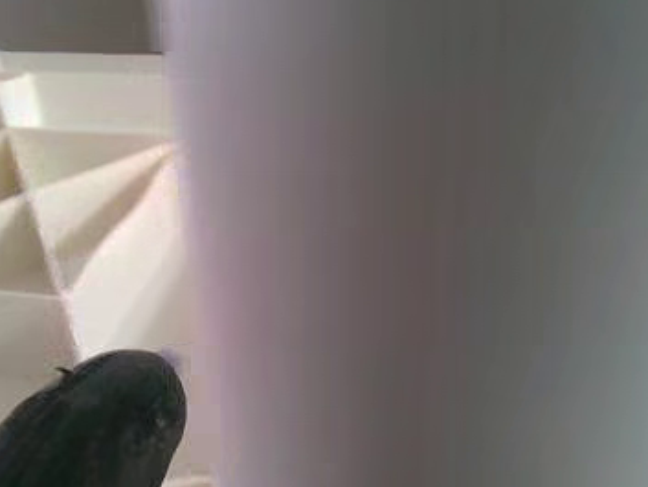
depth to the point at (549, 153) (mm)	50
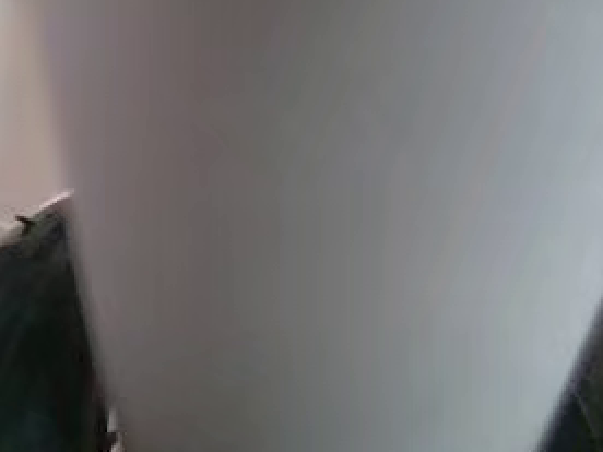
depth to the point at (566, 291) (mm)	63
